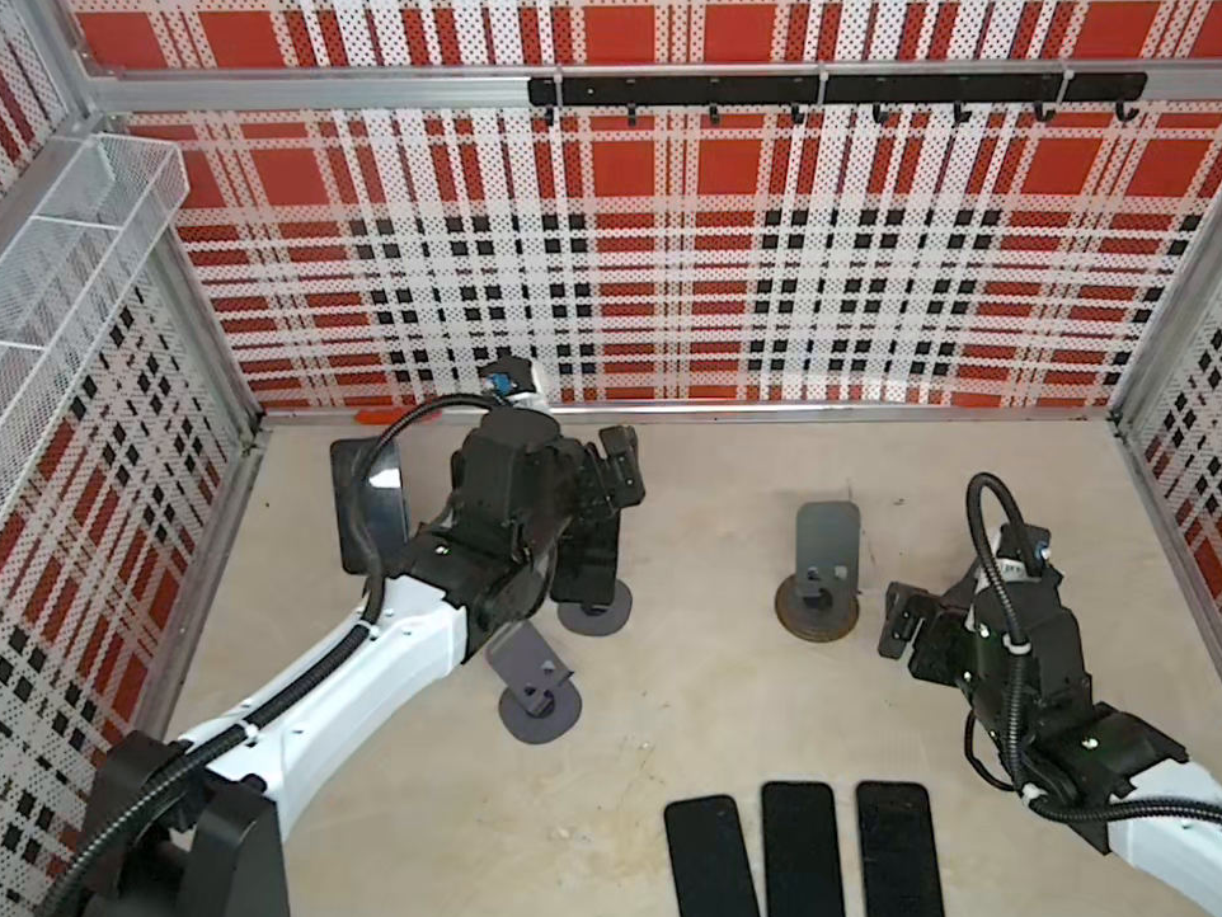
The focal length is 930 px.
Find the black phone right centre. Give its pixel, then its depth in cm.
(800, 822), 87.7 cm
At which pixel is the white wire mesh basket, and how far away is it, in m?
(113, 200), 0.912 m
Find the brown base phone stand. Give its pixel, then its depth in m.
(821, 601), 1.030 m
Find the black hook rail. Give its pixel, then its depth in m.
(713, 90), 0.897 m
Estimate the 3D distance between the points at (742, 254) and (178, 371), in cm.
69.6
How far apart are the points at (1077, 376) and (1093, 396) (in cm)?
4.5
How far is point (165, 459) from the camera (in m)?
1.090
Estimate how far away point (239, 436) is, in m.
1.256
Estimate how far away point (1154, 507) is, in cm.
120.0
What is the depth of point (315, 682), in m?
0.511
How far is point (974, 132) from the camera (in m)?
0.978
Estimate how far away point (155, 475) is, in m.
1.065
